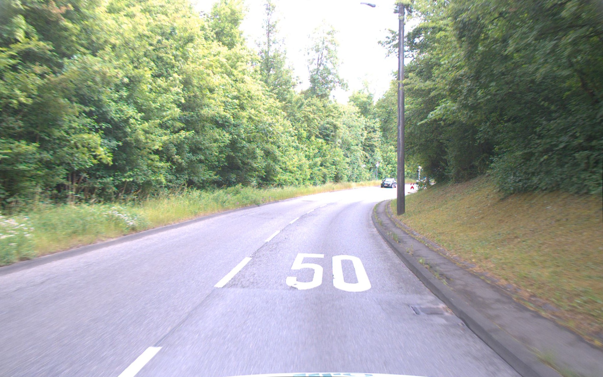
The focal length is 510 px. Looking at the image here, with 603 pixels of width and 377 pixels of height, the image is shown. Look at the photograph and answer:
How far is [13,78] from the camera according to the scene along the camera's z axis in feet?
33.3

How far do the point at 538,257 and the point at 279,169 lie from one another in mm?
32579

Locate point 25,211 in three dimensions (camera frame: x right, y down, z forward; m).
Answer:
(-6.60, 0.58, 11.90)

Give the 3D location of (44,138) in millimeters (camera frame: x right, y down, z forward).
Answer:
(-6683, -1151, 12936)

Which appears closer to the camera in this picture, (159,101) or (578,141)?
(578,141)

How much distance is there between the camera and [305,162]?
4804 cm

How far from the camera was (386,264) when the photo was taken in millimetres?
10615

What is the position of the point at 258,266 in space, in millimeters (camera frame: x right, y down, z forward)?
(-925, 1499, 9873)

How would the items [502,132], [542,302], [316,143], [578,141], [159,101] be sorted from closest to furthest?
[542,302], [578,141], [159,101], [502,132], [316,143]

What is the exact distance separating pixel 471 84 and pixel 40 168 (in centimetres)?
1090

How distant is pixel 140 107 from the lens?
56.5ft

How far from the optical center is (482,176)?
23.2m

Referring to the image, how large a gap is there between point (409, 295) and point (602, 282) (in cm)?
247

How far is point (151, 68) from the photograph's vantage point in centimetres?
1793

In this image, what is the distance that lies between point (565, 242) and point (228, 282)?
18.8 ft

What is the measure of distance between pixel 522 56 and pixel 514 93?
6.62 m

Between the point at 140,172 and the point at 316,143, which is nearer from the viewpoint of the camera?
the point at 140,172

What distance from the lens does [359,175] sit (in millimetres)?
72428

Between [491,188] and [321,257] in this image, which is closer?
[321,257]

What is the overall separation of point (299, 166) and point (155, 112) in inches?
1230

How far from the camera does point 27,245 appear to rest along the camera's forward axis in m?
9.10

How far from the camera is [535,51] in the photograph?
8804 mm

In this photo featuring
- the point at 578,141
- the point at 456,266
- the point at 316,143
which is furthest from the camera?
the point at 316,143
